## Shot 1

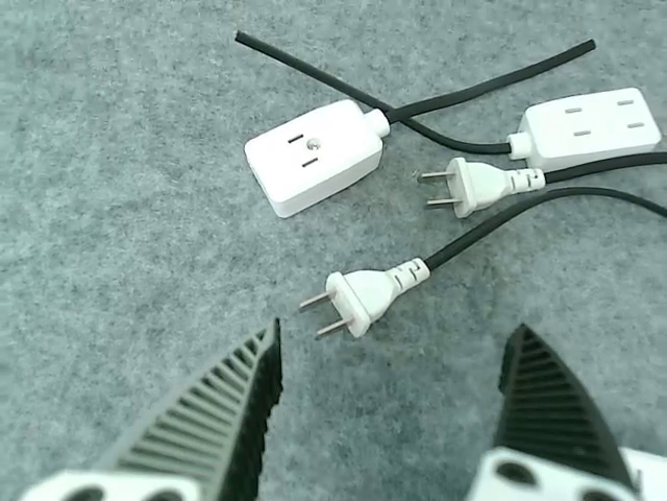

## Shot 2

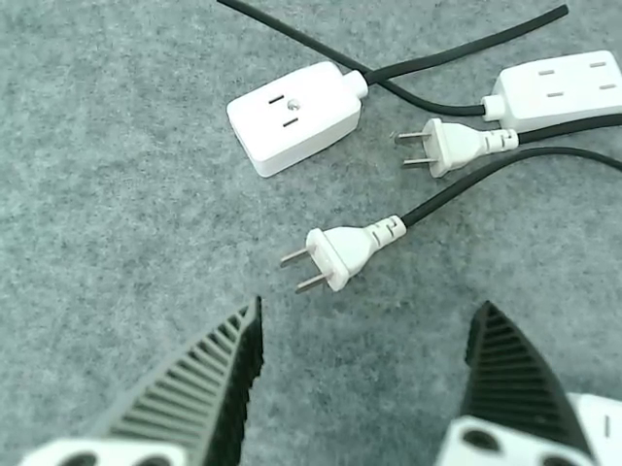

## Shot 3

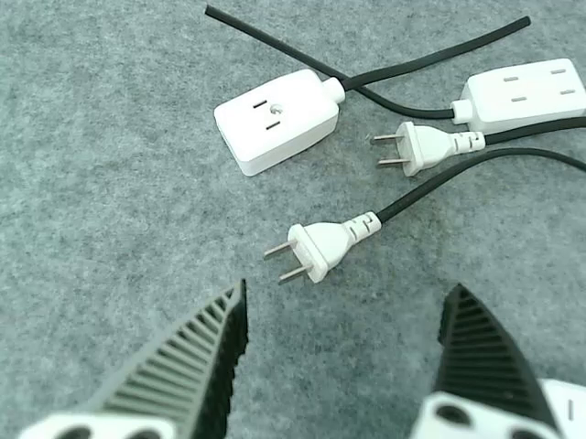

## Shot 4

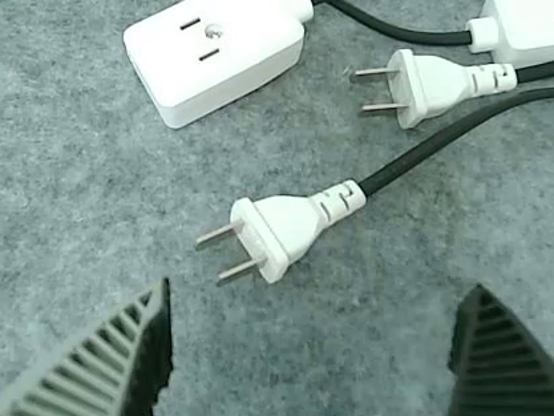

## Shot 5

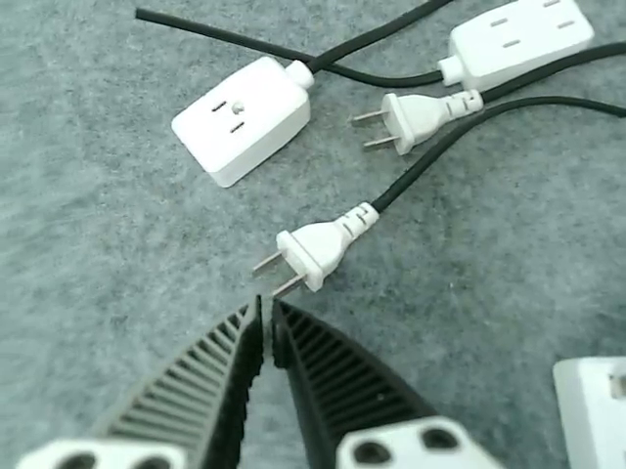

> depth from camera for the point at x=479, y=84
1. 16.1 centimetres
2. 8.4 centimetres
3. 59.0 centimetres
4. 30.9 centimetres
1. 16.1 centimetres
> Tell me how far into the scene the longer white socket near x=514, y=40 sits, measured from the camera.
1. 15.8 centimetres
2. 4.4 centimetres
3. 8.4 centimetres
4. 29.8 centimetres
1. 15.8 centimetres
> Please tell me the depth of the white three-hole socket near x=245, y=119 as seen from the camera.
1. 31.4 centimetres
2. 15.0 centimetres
2. 15.0 centimetres
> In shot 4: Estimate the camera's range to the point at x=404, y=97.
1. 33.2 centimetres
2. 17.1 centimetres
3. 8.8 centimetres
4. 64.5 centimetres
2. 17.1 centimetres
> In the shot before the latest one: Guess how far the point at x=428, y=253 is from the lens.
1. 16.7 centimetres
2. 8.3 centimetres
1. 16.7 centimetres
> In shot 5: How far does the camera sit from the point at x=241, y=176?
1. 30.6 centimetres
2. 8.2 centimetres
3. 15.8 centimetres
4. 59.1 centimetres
3. 15.8 centimetres
